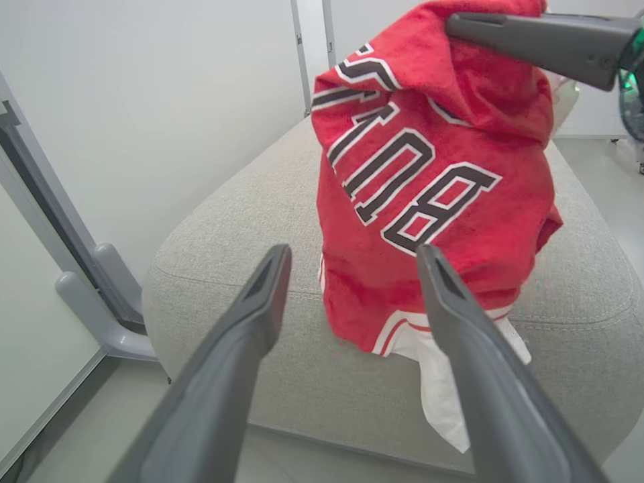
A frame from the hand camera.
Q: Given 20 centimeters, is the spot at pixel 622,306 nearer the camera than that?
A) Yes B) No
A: B)
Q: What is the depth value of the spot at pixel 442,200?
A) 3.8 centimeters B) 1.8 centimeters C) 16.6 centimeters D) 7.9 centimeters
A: C)
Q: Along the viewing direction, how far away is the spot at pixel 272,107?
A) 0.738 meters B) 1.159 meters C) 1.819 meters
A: B)
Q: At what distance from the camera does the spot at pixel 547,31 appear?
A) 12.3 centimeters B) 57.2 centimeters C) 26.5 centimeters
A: A)
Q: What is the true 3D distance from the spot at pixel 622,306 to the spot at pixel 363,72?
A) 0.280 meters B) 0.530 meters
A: A)
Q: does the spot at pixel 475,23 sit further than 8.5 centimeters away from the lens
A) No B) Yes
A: B)
